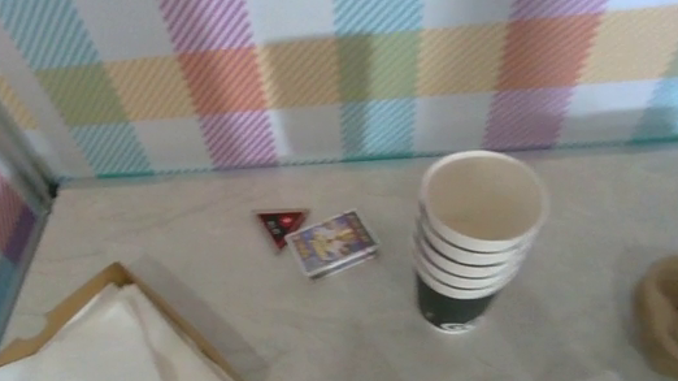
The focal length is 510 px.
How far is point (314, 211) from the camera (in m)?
0.61
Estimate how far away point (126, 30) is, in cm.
54.2
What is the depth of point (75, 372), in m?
0.50
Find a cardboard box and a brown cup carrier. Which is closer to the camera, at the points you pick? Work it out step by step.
Cardboard box: at (116, 275), depth ≈ 54.3 cm
Brown cup carrier: at (666, 301), depth ≈ 41.8 cm
Comparison: 41.8 < 54.3
Closer: brown cup carrier
